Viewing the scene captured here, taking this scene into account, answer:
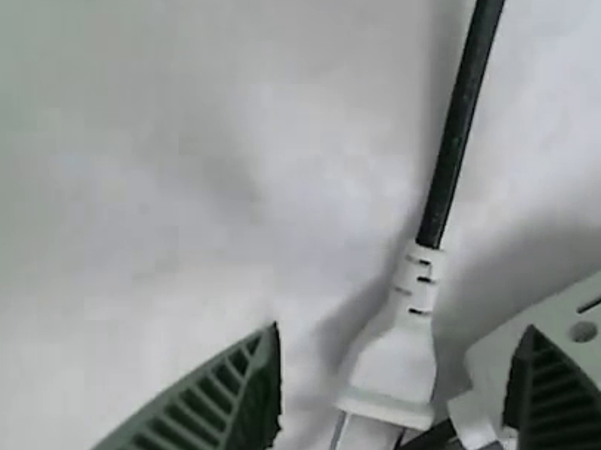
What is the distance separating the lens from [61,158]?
0.138 m

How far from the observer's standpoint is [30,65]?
0.133m

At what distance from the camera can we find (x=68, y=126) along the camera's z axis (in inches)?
5.35

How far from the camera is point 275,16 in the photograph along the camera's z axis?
13.0cm

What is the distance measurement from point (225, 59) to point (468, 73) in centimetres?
4.8

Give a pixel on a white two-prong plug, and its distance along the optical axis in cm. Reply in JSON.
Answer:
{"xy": [393, 360], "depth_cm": 14.0}

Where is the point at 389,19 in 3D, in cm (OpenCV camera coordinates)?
(1.7, -4.0, 13.1)

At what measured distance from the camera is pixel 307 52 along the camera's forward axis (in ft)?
0.434

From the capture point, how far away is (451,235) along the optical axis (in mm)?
143

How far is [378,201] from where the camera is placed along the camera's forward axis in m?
0.140

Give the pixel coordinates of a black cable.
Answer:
[476, 49]

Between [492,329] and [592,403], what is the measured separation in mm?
49

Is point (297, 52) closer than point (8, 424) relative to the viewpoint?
Yes

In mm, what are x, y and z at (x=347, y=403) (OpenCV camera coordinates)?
(10, 37, 139)

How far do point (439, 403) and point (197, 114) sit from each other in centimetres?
8.5

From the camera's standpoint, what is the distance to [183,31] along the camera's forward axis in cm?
13.1

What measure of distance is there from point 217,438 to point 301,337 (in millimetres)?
54
